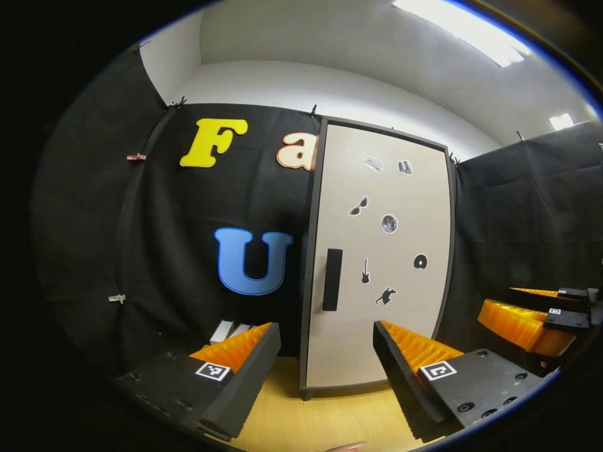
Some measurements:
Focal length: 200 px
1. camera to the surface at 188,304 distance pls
0.698 metres
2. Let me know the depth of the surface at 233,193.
0.810 metres
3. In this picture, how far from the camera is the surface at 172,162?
0.760 metres
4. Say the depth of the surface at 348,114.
1.047 metres
